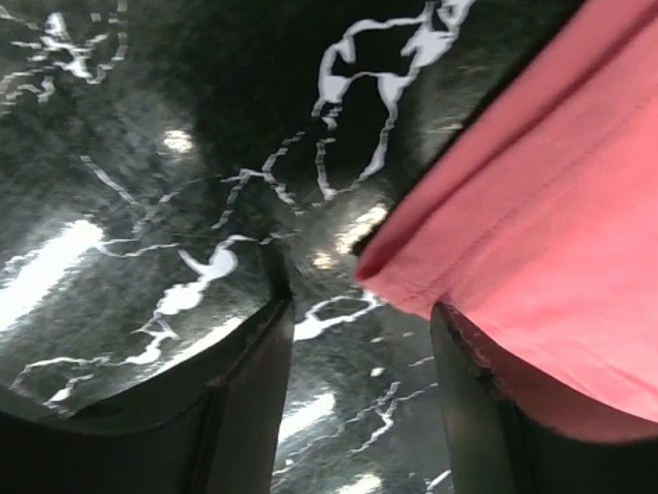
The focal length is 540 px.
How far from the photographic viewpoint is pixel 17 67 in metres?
0.11

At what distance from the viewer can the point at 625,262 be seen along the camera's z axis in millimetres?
146

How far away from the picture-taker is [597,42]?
0.351ft

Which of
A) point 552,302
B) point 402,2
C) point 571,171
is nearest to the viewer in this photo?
point 402,2

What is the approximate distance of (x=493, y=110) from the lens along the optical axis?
11.6cm

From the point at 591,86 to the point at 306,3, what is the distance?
0.06m

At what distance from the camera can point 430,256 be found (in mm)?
140

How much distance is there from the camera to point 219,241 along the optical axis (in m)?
0.14

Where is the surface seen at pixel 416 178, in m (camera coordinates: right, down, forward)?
(0.021, -0.016, 0.128)

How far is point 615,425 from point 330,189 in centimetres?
8.0

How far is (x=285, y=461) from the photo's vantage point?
0.20m

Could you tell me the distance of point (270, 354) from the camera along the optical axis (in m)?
0.12

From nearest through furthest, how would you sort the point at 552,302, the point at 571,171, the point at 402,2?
the point at 402,2 < the point at 571,171 < the point at 552,302

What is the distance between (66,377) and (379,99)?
0.12 metres

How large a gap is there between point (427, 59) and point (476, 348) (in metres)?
0.06

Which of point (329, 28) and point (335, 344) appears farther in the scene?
point (335, 344)

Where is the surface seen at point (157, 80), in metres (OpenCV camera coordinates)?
(-0.034, -0.033, 0.111)

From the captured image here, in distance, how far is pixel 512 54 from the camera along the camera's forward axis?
11.0cm

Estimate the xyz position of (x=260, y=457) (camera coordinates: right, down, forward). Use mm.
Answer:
(-14, 45, 116)

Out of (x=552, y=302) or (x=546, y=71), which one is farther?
(x=552, y=302)

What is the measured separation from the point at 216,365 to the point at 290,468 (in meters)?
0.12

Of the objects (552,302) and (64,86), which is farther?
(552,302)

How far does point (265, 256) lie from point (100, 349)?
5.9 cm
